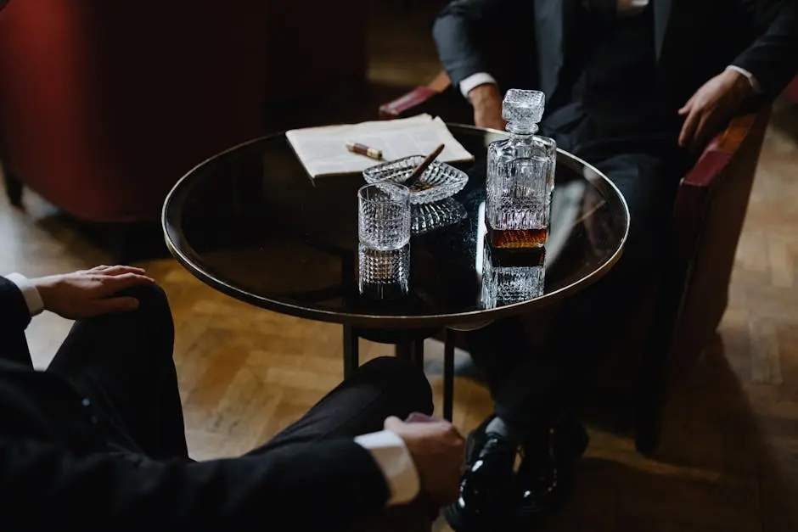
Q: Give the depth of the spot at pixel x=396, y=377 relative to the camera.
A: 1.79 metres
Q: Give the 3D distance separating the white shirt cuff seen at x=393, y=465 and the cut crystal ashtray seen at x=425, y=183.
A: 0.66 metres
Q: The crystal tumbler glass seen at x=384, y=215 is how far from the camera?
A: 1.95 metres
Q: Measure how far the crystal tumbler glass seen at x=384, y=215 and the folded newspaper seen at x=377, y=137 are from each other.
A: 0.39 metres
Q: Depth estimate for the white shirt cuff seen at x=393, y=465, please.
A: 1.57 metres
Q: What is the direct line distance between the spot at pixel x=252, y=109 and the black leather dress shoe seen at x=547, y=470?
A: 1.18 metres
